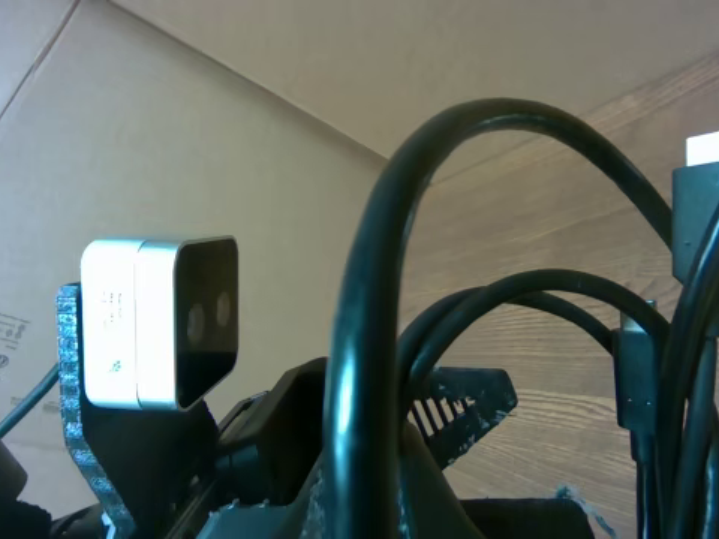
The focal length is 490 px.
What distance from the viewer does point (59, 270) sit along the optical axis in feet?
2.399

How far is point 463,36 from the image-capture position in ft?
1.918

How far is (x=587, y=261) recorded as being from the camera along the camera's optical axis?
21.45 inches

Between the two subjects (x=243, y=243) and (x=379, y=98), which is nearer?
(x=379, y=98)

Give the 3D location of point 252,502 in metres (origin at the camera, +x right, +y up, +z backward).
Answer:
(-0.031, -0.067, -0.142)

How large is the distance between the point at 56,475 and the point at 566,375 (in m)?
0.680

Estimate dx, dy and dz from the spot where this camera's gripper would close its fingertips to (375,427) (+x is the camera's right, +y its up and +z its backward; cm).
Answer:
(-0.4, 1.5, 3.5)

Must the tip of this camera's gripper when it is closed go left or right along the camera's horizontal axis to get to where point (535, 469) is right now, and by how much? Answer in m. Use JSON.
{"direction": "right", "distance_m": 0.185}

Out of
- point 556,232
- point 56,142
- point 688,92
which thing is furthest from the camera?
point 56,142

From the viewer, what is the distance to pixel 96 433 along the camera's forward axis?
0.412ft

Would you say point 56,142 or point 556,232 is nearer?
point 556,232

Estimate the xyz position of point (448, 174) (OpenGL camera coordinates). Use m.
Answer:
(0.168, 0.178, -0.898)

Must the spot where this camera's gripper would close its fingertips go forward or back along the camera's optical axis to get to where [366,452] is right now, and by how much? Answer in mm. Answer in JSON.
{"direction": "back", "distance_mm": 36}

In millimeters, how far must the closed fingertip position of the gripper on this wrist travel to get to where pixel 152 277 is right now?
68

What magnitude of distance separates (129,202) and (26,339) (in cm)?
24.2

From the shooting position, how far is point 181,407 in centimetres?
12.3

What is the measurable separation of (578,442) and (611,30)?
0.442 meters

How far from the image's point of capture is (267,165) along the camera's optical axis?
2.957 ft

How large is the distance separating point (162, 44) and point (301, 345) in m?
0.567

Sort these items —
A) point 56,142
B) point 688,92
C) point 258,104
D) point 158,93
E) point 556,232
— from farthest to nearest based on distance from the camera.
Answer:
point 258,104, point 158,93, point 56,142, point 556,232, point 688,92

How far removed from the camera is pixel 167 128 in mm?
827

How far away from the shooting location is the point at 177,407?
0.122 m

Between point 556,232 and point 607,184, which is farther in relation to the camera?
point 556,232

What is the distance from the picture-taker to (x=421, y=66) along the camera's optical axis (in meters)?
0.656

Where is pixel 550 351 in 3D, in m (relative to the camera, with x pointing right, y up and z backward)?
(0.222, -0.095, -0.549)

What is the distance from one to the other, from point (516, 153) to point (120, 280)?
0.715m

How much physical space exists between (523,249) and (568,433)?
255 mm
